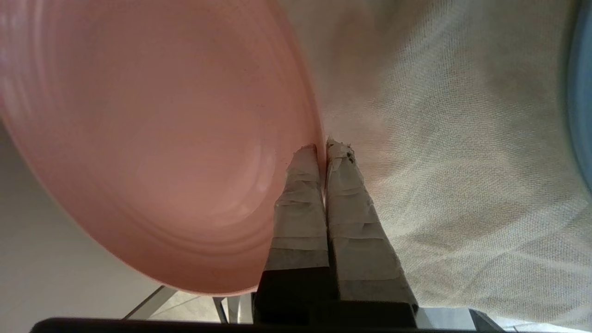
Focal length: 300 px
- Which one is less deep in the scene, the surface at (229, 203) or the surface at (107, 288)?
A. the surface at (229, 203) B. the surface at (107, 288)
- A
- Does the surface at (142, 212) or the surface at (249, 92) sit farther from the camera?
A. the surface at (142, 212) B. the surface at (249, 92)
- A
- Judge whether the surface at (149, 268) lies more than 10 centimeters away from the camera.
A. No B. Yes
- B
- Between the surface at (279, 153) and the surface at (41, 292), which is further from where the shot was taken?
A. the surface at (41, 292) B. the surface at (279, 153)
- A
